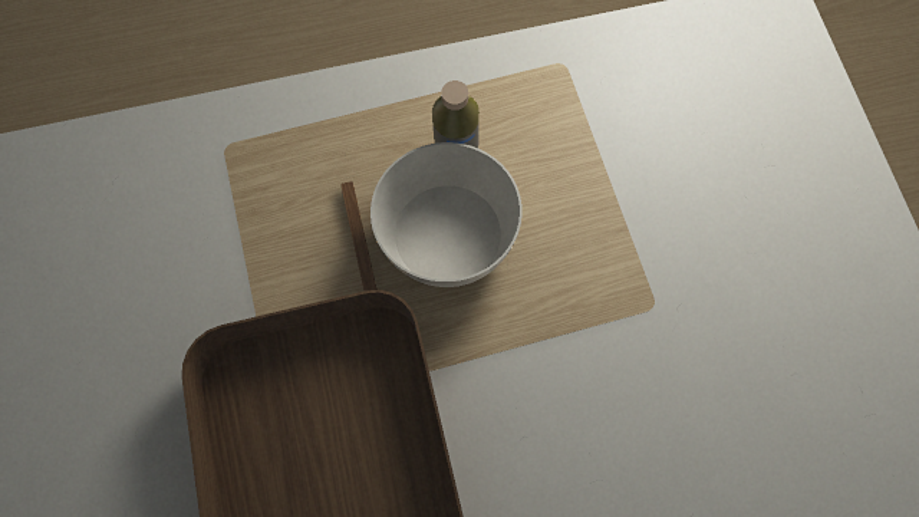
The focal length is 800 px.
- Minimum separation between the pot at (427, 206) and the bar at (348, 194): 2.6 centimeters
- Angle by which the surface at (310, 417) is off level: 0°
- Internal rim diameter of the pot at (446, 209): 16.6 centimeters
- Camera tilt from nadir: 20°
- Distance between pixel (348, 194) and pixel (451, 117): 17.2 centimeters
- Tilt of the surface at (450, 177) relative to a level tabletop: 70°
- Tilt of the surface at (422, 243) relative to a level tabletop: 0°
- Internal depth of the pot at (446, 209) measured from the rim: 7.4 centimeters
